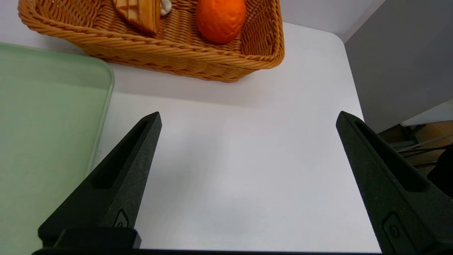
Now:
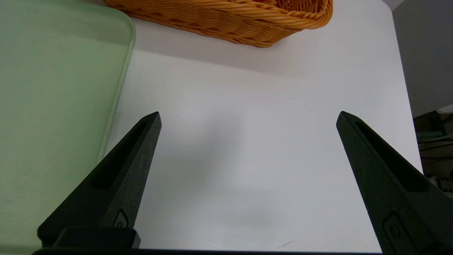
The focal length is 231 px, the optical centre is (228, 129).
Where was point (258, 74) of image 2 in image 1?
[227, 106]
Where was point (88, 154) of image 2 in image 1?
[71, 192]
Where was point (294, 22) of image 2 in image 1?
[251, 64]
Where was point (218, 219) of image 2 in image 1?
[195, 244]
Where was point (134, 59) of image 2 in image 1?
[113, 100]
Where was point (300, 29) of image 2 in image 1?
[257, 69]
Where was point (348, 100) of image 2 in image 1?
[310, 124]
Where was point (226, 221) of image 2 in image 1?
[203, 245]
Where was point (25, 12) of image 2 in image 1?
[11, 65]
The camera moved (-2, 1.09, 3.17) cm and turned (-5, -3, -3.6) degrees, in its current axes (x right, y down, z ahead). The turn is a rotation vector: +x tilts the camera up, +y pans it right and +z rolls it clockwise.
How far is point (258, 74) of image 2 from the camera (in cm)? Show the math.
In image 1: (227, 106)
Lens distortion: small
With the camera's turn undone = (227, 106) rotated by (5, 3, 3.6) degrees = (241, 86)
Parallax in x = 241 - 258 = -17 px
Pixels from centre = 241 - 228 = 13 px
Depth = (focal length * move right - pixels from centre * move ahead) / parallax = (231 * (-2) - 13 * 3.17) / (-17) = (-462 - 41.21) / (-17) = -503.21 / (-17) = 29.6 cm
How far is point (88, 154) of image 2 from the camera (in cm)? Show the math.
In image 1: (71, 192)
Lens distortion: small
With the camera's turn undone = (71, 192) rotated by (5, 3, 3.6) degrees = (88, 160)
Parallax in y = 160 - 154 = 6 px, too small to triangulate
Depth by eye ≈ 22.9 cm
